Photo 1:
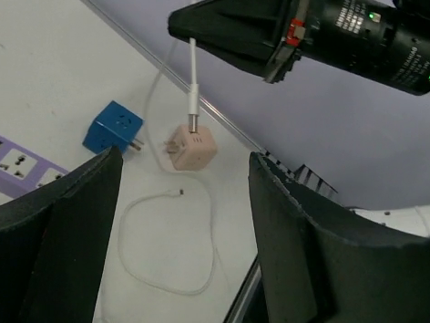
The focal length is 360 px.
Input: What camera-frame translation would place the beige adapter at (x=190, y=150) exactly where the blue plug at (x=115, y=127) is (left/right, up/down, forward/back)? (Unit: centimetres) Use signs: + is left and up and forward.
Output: (10.5, 3.7, -5.5)
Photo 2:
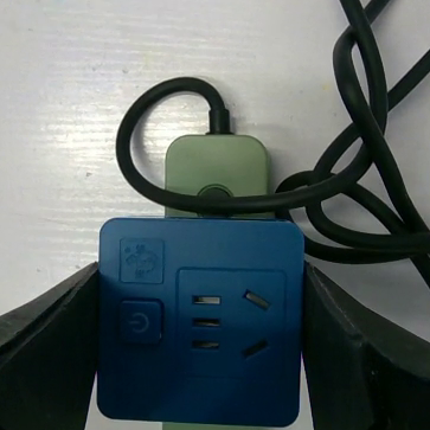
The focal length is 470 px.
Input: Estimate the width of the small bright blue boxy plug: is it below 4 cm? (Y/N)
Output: N
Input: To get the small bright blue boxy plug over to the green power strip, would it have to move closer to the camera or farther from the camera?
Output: farther
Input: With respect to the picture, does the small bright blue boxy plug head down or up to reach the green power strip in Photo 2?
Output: up
